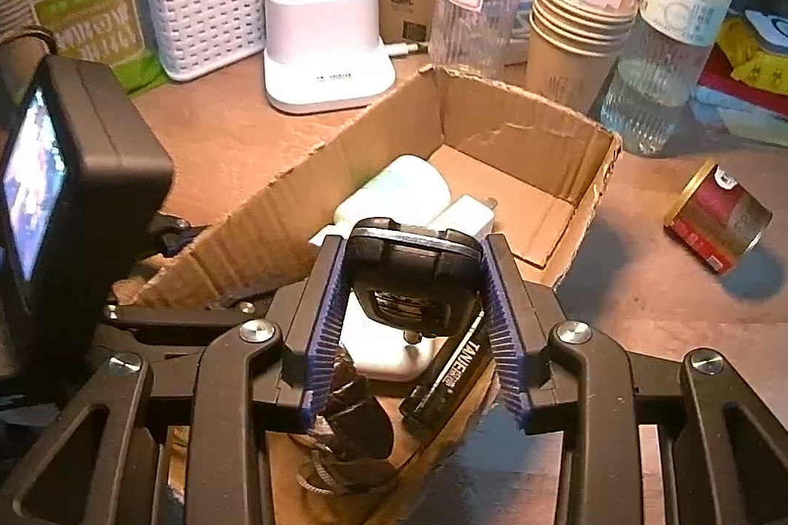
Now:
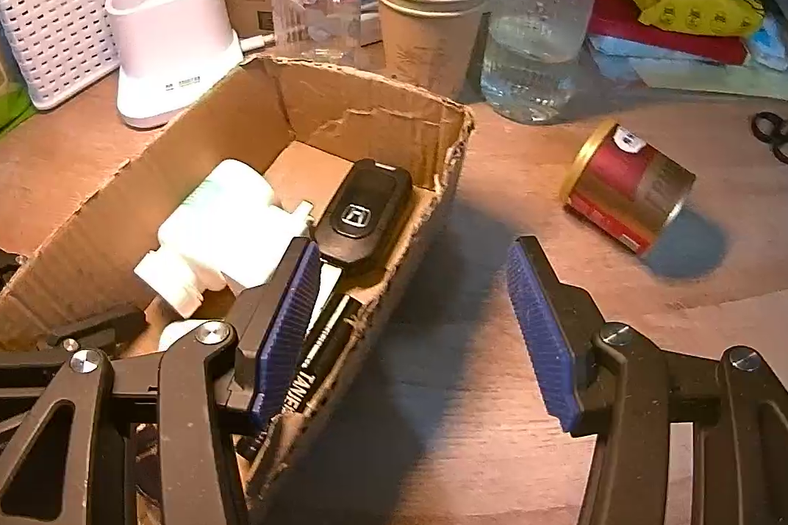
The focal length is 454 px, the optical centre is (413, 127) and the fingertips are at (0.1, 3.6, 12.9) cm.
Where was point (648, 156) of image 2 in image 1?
[738, 194]
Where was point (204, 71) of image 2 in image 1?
[354, 69]
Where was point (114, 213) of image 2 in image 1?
[301, 189]
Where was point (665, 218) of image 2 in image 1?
[746, 246]
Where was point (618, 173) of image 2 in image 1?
[716, 204]
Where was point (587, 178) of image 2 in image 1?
[691, 206]
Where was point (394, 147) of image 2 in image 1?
[540, 160]
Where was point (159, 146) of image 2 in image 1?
[348, 135]
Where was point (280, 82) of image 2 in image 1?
[447, 92]
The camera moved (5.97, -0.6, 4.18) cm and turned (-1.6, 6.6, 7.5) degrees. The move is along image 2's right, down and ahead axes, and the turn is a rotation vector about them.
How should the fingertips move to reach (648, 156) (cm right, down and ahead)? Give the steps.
Match in image 1: (738, 194)
Lens distortion: too large to triangulate
Estimated depth ≈ 21.4 cm
Right of the camera ≈ 12.3 cm
Down from the camera ≈ 1.5 cm
From the fingertips = (right, down, depth) − fingertips = (12.3, 1.5, 21.4) − (0.1, 3.6, 12.9) = (12.2, -2.1, 8.5) cm
Between the fingers? no
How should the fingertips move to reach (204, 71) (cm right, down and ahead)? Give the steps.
Match in image 1: (354, 69)
Lens distortion: too large to triangulate
Estimated depth ≈ 30.8 cm
Right of the camera ≈ -15.4 cm
Down from the camera ≈ -4.1 cm
From the fingertips = (right, down, depth) − fingertips = (-15.4, -4.1, 30.8) − (0.1, 3.6, 12.9) = (-15.5, -7.7, 17.9) cm
Between the fingers? no
